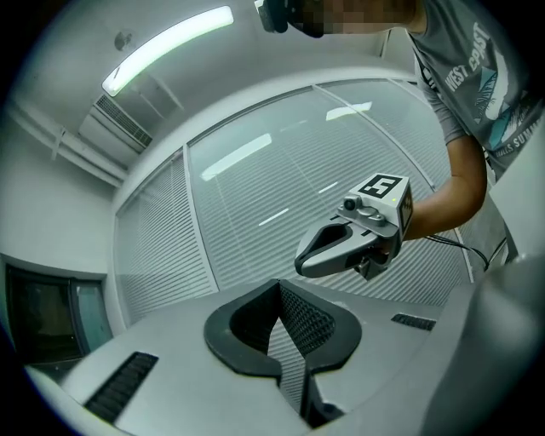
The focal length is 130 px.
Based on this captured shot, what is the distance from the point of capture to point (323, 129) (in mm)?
663

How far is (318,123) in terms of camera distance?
68.1 cm

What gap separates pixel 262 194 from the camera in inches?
23.51

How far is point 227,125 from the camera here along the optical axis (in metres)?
0.78

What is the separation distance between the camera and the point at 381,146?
58.6 centimetres

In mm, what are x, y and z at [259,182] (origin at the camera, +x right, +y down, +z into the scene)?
(-70, -173, 617)

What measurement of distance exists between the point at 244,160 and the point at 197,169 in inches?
12.73

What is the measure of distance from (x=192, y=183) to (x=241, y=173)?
0.32 meters

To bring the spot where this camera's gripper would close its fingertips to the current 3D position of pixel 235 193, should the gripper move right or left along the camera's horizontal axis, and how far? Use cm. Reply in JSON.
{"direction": "left", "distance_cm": 19.7}

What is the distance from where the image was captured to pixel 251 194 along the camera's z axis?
606mm

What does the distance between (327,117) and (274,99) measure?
45.7cm

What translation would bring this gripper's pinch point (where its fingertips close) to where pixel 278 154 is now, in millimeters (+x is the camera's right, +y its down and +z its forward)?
(21, -392, 537)

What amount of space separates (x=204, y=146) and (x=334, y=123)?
0.87 m

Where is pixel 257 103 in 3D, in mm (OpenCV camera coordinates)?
(-123, -888, 801)

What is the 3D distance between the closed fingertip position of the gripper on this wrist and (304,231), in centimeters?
42.7

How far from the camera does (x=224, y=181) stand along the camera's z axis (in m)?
0.65

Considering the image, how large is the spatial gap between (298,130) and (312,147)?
0.16 m

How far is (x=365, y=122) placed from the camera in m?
0.65

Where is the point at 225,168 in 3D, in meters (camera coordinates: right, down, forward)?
(-0.270, -0.278, 0.671)

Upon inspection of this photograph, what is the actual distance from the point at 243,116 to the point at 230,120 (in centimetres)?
10.0

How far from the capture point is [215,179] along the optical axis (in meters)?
0.66
